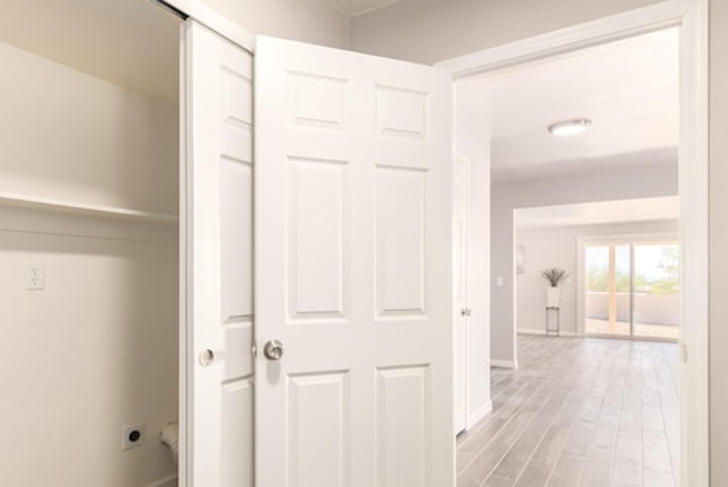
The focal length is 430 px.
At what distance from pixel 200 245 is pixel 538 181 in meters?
5.81

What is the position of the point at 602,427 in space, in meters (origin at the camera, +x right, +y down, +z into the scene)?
(1.98, 1.54, 3.56)

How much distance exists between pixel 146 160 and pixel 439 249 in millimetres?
1813

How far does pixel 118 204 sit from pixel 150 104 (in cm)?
64

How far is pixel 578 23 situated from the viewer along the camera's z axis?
180 centimetres

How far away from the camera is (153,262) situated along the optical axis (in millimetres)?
2486

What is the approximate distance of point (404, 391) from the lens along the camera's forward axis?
5.84 ft

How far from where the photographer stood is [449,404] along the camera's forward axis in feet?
6.08

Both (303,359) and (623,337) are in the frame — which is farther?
(623,337)

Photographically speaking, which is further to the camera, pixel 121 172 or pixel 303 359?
pixel 121 172

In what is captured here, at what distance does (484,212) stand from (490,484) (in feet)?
8.39

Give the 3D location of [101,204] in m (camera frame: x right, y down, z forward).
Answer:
(-1.42, -0.20, 2.27)

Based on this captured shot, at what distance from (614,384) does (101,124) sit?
221 inches

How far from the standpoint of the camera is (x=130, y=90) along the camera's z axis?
2.44 m

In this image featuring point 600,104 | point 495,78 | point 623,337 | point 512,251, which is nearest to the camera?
point 495,78

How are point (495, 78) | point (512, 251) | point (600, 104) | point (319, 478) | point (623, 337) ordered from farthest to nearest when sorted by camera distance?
point (623, 337), point (512, 251), point (600, 104), point (495, 78), point (319, 478)

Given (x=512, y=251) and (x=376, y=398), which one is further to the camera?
(x=512, y=251)

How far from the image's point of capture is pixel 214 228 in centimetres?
152

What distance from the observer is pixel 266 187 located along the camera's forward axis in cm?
163

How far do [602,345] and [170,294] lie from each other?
7.93m

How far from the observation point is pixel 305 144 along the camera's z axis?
1.70 m

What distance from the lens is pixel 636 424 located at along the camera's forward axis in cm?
364

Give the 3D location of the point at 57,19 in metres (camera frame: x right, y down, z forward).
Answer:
(-1.26, -0.92, 1.78)
